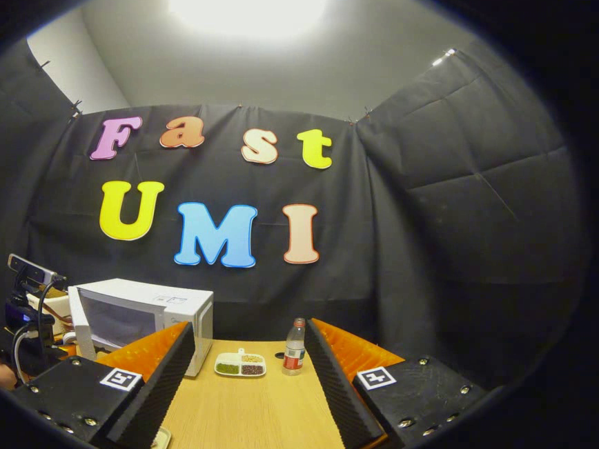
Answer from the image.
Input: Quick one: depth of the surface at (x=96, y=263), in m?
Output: Estimated at 0.666 m.
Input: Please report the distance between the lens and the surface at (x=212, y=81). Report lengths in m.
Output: The surface at (x=212, y=81) sits about 1.999 m away.
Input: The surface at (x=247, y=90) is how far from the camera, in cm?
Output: Approximately 223.1 cm.
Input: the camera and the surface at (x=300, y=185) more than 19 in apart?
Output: yes
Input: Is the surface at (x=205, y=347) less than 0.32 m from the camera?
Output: no
